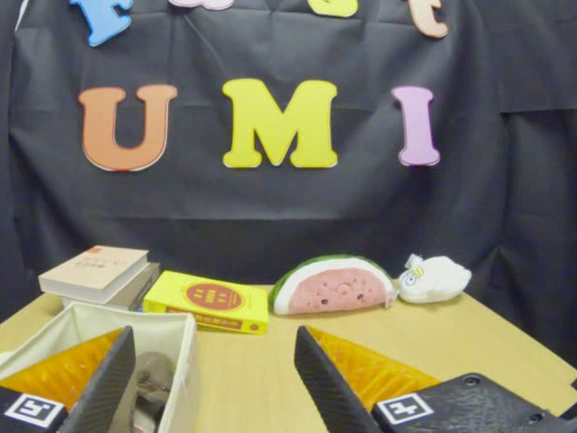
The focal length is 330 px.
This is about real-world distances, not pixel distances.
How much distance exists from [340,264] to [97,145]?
843 millimetres

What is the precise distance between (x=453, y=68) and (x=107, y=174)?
1321 mm

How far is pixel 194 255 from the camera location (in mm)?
988

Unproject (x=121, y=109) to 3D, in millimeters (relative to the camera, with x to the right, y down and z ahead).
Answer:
(-531, -397, 895)

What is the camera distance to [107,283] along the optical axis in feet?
1.83

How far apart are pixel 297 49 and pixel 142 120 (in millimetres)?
579

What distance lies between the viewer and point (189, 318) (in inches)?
15.17

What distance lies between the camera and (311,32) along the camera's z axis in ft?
3.07

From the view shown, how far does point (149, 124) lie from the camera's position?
3.010ft

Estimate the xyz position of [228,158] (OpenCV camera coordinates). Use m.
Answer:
(-0.183, -0.203, 0.969)

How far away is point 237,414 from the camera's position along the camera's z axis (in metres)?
0.38

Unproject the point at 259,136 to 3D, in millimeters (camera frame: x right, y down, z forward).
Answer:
(-85, -282, 972)

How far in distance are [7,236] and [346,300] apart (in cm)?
107.0

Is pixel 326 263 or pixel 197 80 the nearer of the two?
pixel 326 263

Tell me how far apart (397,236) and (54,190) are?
1.17m

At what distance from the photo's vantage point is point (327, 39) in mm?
948

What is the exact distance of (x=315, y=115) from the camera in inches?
38.85

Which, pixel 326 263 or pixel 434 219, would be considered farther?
pixel 434 219

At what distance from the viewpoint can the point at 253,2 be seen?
89.0 cm

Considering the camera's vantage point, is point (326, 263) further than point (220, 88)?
No

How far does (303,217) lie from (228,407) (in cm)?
71.6
